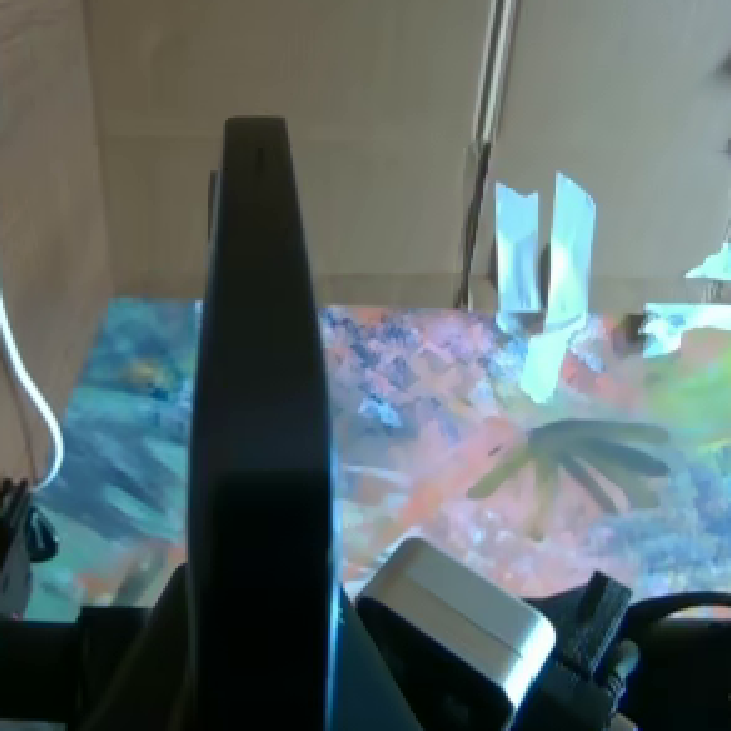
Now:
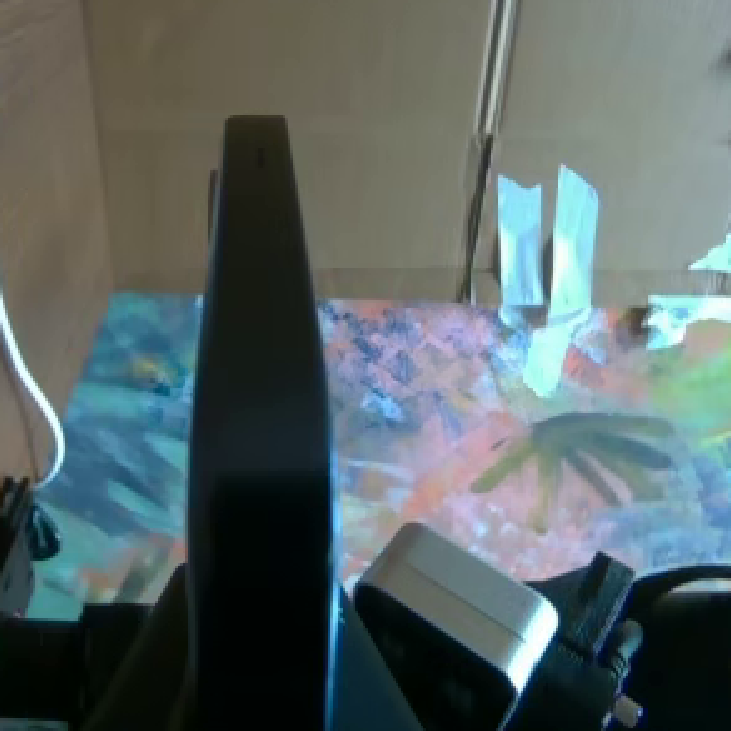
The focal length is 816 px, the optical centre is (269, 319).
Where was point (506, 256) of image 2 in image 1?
[504, 263]
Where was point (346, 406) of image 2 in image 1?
[344, 411]
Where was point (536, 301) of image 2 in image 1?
[534, 308]
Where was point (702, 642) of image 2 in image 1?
moved
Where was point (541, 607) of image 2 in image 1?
moved
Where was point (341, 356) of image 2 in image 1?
[339, 361]
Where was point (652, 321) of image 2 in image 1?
[648, 329]
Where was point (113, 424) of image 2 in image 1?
[111, 428]
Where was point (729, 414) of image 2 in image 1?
[725, 422]
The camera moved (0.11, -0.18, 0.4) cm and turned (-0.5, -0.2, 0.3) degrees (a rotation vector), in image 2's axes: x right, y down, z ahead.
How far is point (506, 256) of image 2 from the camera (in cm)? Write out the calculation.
In image 1: (504, 263)
Lens distortion: small
Corrected for the turn = (504, 263) rotated by (0.5, 0.2, -0.3) degrees = (507, 255)
Disparity in x = 507 − 506 = 1 px, too small to triangulate
Depth ≈ 101.7 cm
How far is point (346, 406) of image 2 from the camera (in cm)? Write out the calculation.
In image 1: (344, 411)
Lens distortion: small
Corrected for the turn = (344, 411) rotated by (0.5, 0.2, -0.3) degrees = (347, 403)
Disparity in y = 403 − 406 = -3 px, too small to triangulate
Depth ≈ 115.7 cm
